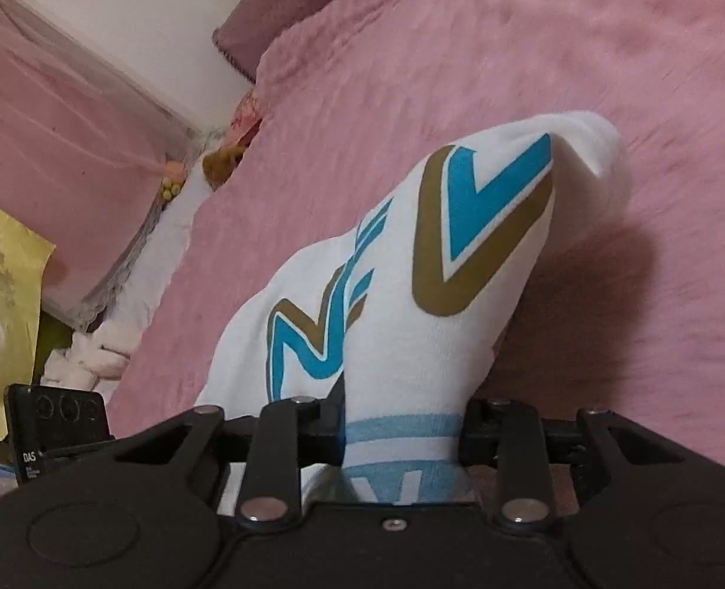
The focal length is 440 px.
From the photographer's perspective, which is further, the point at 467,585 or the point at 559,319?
the point at 559,319

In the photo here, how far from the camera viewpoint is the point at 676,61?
20.6 centimetres

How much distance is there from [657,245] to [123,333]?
1.399 m

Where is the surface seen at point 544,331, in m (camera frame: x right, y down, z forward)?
(0.089, 0.018, 0.202)

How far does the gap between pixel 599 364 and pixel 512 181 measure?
4.47 inches

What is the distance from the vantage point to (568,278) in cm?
20.4

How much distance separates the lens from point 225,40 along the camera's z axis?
5.166 feet

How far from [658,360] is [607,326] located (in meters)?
0.031

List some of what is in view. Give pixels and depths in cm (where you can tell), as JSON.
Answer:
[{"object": "purple pillow", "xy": [286, 9], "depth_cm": 137.3}, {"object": "blanket", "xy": [690, 133], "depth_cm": 18.0}, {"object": "pink curtain", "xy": [37, 92]}]

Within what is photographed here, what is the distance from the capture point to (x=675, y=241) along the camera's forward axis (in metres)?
0.165

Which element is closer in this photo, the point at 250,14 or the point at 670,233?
the point at 670,233

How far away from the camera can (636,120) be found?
0.698 feet

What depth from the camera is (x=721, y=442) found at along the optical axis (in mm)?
116

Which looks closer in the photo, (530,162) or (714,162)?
(530,162)

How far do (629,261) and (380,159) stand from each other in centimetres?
26.7

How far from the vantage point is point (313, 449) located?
95 millimetres

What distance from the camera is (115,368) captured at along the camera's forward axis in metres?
1.170

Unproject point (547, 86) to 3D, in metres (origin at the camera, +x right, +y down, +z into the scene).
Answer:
(0.137, -0.156, 0.283)
